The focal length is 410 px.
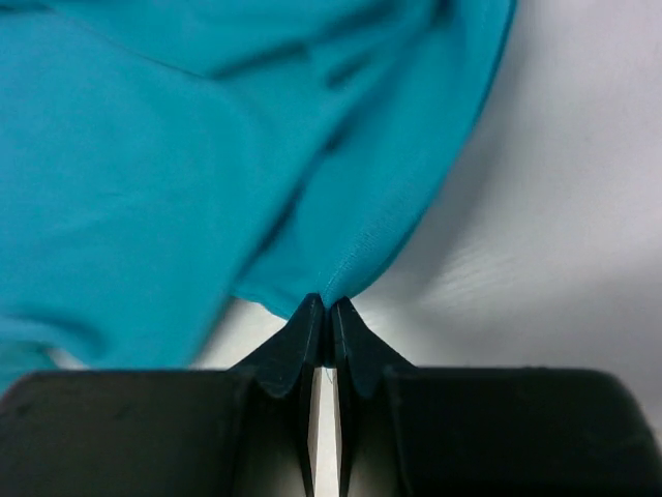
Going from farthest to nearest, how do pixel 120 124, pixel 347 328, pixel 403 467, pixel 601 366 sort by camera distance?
1. pixel 120 124
2. pixel 601 366
3. pixel 347 328
4. pixel 403 467

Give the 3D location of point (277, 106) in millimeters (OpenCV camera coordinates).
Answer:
(-30, -81, 235)

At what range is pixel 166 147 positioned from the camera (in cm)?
26.6

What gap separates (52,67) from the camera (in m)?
0.313

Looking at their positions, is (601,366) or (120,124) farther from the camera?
(120,124)

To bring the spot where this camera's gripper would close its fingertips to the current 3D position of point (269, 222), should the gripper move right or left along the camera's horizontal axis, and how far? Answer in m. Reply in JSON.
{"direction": "left", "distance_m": 0.030}

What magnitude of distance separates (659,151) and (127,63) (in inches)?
12.45

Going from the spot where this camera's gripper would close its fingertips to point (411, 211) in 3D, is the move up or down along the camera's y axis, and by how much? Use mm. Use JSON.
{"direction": "up", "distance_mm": 36}

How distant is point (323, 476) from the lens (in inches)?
8.38

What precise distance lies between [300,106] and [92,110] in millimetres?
171

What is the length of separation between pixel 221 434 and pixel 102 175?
30.0 cm

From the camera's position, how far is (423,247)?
0.204m

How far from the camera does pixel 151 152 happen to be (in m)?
0.270

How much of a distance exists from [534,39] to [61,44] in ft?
1.092

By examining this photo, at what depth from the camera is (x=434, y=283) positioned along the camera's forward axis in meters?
0.200

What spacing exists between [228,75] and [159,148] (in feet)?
0.220

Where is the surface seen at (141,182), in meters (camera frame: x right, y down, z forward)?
(-0.126, -0.043, 0.271)

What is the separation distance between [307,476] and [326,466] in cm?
13.3

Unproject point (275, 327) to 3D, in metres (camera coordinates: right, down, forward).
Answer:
(-0.030, 0.046, 0.231)

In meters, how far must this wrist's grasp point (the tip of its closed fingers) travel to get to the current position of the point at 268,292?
0.080

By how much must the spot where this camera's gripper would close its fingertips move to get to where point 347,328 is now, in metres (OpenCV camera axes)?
(0.008, 0.002, -0.043)

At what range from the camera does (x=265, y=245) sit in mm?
229

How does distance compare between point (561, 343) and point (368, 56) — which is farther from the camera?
point (368, 56)

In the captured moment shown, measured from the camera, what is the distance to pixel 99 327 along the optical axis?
10.62 inches

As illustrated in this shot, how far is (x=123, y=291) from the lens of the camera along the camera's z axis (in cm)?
26.7

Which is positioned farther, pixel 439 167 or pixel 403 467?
pixel 439 167

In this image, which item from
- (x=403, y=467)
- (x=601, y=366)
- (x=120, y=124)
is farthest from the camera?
(x=120, y=124)
